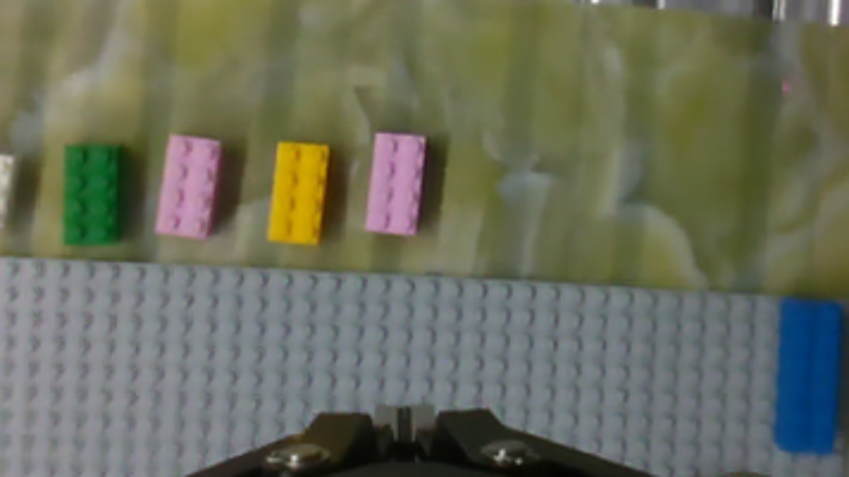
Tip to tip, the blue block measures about 4.7 centimeters.
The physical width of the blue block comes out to 1.9 centimeters.
